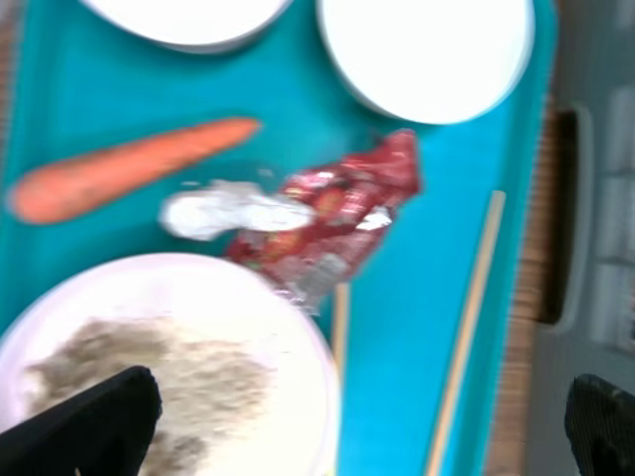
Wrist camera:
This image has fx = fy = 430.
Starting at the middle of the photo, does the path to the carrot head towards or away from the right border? away from
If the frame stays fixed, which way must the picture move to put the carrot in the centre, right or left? right
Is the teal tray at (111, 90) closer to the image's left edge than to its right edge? yes
